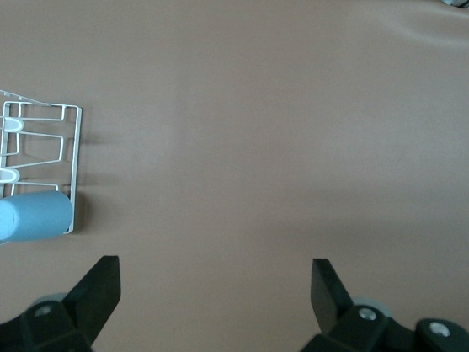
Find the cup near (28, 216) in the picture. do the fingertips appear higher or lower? In the picture, the fingertips appear lower than the cup near (28, 216).
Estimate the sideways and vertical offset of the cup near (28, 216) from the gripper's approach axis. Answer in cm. The gripper should go 28 cm to the left and 5 cm down.
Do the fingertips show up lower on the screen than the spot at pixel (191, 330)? No.
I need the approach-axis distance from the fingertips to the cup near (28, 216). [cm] Roughly 28 cm ahead of the tips.
